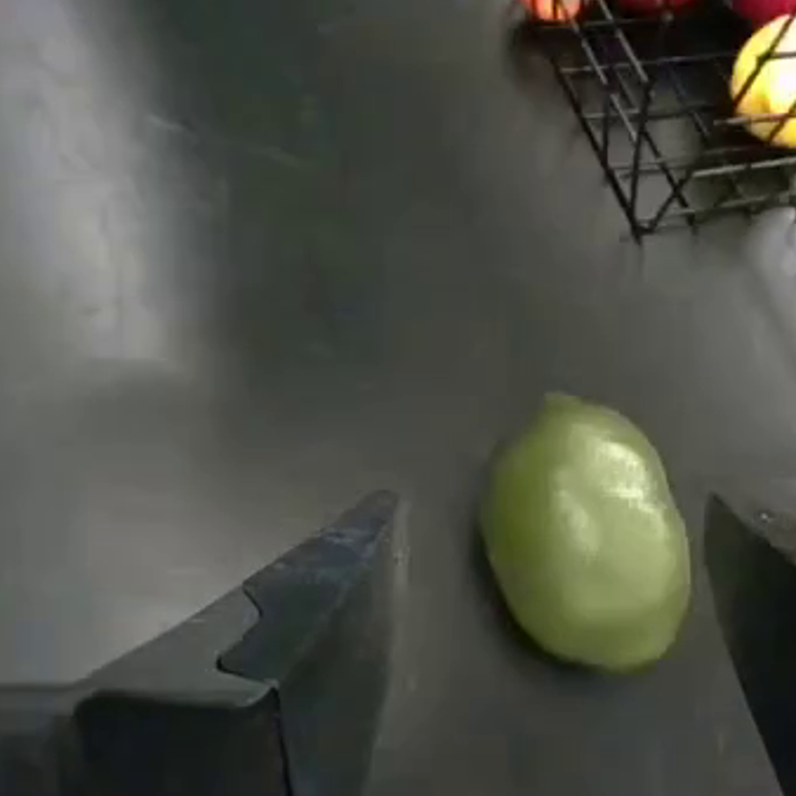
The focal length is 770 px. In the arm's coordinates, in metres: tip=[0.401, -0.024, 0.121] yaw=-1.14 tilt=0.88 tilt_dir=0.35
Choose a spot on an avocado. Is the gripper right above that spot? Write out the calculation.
Avocado: pixel (582, 559)
Where the gripper would land: (498, 681)
Gap right in the image ≈ 0.018 m
Gap up in the image ≈ 0.023 m
Image right, in the arm's axes = (cos(yaw), sin(yaw)) = (cos(-1.14), sin(-1.14)) = (0.418, -0.909)
Image up, in the arm's axes = (-sin(yaw), cos(yaw)) = (0.909, 0.418)
Move = gap right · image right + gap up · image up = 0.018 · (0.418, -0.909) + 0.023 · (0.909, 0.418) = (0.028, -0.007) m
Goal = tip + move = (0.401, -0.024) + (0.028, -0.007) = (0.429, -0.031) m
Distance to move = √(0.028² + (-0.007)²) = 0.029 m
Lined up (within 0.02 m)? 0.029 ≥ 0.02, so no
